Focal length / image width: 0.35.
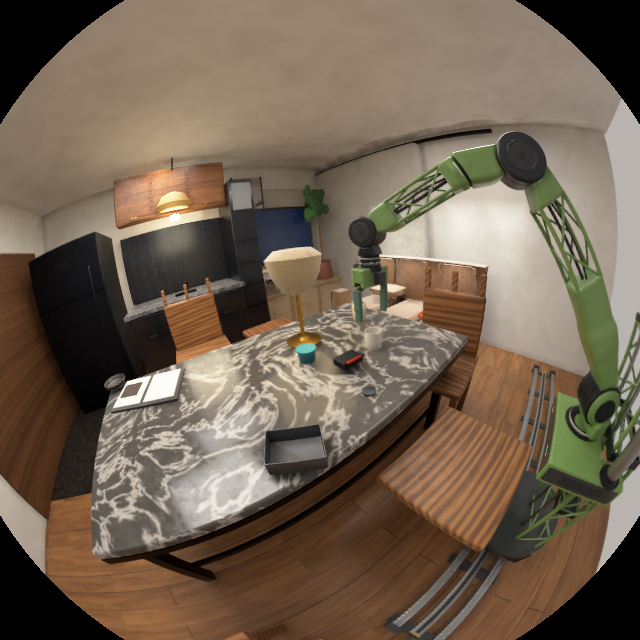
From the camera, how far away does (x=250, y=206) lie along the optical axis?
246.4 centimetres

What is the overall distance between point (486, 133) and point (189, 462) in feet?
11.214

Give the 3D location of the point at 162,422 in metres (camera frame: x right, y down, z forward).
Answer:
(-0.648, 0.421, 0.704)

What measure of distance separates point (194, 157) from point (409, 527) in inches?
155.91

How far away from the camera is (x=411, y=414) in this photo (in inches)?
61.53

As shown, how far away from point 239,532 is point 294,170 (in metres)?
4.659

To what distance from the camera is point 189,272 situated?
284.5 cm

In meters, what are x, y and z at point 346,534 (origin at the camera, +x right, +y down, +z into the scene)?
(0.136, 1.103, 0.784)

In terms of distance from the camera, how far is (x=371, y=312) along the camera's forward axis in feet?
5.409

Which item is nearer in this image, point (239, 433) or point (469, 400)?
point (239, 433)

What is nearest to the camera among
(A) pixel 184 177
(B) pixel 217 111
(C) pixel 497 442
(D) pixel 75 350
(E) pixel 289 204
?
(C) pixel 497 442

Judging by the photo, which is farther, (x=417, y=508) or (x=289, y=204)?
(x=289, y=204)

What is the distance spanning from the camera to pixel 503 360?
1922 mm

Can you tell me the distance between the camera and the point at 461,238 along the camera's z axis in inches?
87.04

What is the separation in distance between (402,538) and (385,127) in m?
3.591

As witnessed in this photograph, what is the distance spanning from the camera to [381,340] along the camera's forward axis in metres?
1.132

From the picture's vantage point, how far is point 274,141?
215.8 cm

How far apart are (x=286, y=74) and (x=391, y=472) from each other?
7.953 feet

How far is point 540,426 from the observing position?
101.2 centimetres

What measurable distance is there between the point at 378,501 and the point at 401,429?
0.601 metres

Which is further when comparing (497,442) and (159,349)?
(159,349)

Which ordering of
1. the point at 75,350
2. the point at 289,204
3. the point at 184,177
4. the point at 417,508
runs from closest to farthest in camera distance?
the point at 417,508 → the point at 75,350 → the point at 184,177 → the point at 289,204

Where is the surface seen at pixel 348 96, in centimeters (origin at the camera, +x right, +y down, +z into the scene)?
(25.1, -196.9, 128.3)
